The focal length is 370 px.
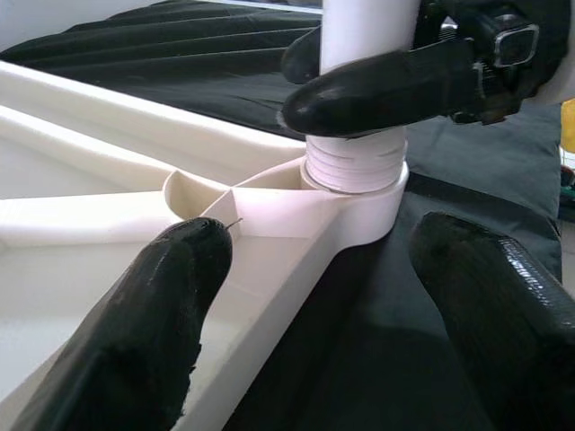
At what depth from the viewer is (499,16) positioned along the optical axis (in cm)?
11.2

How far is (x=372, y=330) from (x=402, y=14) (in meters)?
0.14

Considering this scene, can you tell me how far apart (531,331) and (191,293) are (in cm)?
6.1

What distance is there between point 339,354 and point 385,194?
0.09 m

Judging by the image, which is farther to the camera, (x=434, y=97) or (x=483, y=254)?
(x=434, y=97)

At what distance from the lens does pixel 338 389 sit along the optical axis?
16.6 cm

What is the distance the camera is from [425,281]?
0.311 ft

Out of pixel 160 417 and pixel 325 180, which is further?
pixel 325 180

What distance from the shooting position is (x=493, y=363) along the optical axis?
6.8 cm

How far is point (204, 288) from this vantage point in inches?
3.33

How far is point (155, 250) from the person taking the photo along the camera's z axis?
7.3 cm

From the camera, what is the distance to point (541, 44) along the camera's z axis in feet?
0.37

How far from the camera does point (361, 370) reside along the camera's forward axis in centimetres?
17.1

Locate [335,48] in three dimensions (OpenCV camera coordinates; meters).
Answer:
(0.017, -0.062, 0.138)

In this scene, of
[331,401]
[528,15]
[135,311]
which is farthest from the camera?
[331,401]

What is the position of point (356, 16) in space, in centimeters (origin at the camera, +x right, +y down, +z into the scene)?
(2.3, -6.9, 12.8)

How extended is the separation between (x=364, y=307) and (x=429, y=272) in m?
0.11

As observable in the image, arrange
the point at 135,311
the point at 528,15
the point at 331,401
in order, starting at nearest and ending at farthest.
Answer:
the point at 135,311 → the point at 528,15 → the point at 331,401

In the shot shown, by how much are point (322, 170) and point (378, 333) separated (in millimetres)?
88

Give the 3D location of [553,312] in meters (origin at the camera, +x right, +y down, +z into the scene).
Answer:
(0.042, 0.016, 0.058)

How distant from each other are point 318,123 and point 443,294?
71 millimetres

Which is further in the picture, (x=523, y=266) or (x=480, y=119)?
(x=480, y=119)

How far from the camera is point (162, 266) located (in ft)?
0.22
